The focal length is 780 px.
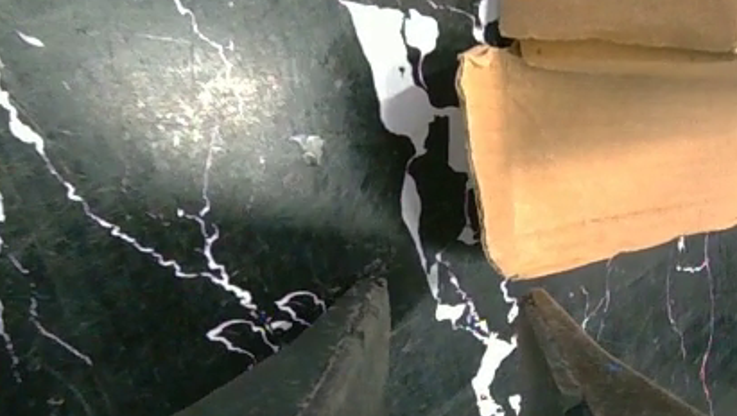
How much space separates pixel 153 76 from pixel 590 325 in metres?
0.128

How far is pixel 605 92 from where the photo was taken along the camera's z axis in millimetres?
170

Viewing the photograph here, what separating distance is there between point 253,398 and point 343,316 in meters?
0.035

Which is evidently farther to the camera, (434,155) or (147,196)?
(434,155)

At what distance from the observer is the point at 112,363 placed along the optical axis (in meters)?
0.126

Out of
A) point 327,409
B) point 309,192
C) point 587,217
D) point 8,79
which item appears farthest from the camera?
point 587,217

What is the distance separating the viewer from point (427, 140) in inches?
5.93

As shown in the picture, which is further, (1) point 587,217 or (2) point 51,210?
(1) point 587,217

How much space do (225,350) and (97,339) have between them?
0.85 inches

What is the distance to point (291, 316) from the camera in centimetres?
14.3

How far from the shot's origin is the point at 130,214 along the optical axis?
0.122 metres

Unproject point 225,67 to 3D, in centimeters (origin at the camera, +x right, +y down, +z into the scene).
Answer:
(-2.2, -2.2, 12.4)

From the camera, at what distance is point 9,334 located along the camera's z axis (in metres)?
0.117

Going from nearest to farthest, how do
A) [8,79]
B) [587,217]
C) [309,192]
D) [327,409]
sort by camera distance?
1. [327,409]
2. [8,79]
3. [309,192]
4. [587,217]

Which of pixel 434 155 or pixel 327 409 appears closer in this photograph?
pixel 327 409

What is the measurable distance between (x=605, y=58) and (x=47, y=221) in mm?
92

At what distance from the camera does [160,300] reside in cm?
12.8

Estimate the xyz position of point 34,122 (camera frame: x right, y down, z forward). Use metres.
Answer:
(-0.045, -0.012, 0.111)

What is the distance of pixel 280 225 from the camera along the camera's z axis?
0.137m

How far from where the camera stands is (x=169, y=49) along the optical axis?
119 mm

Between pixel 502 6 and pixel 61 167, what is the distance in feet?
0.278

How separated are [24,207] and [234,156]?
0.031m

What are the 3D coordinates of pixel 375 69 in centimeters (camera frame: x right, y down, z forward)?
(0.2, -2.5, 14.0)
